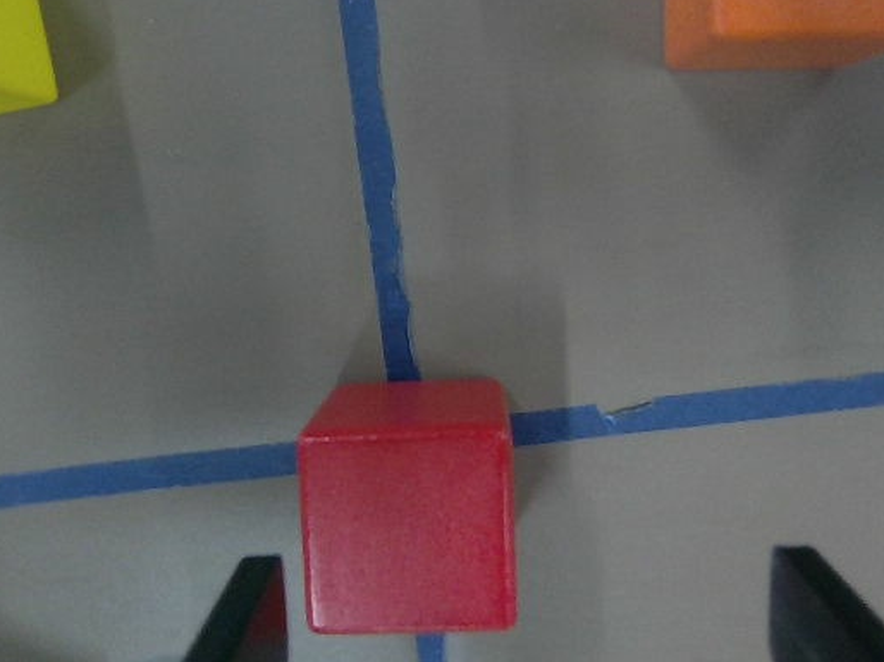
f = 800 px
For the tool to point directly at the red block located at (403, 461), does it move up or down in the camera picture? up
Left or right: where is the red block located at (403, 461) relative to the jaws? left
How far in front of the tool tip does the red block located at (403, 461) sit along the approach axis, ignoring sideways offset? 2.3 centimetres
